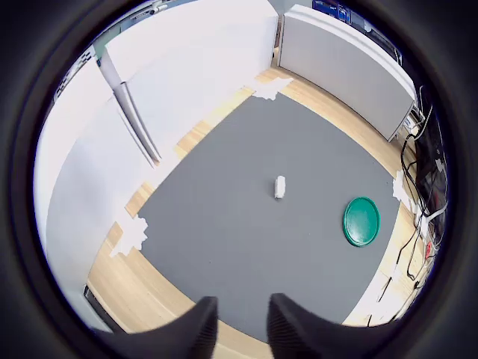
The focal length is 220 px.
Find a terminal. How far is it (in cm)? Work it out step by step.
Position in the image: (280, 187)
Edges: (280, 176), (280, 198)
Apparent span = 198 - 176 = 22 px
Actual span ~ 3.1 cm
Depth = focal length * actual span / apparent span = 220 * 3.1 / 22 = 31.0 cm
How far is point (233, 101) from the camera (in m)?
0.383
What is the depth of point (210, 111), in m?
0.368
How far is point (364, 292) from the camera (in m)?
0.237
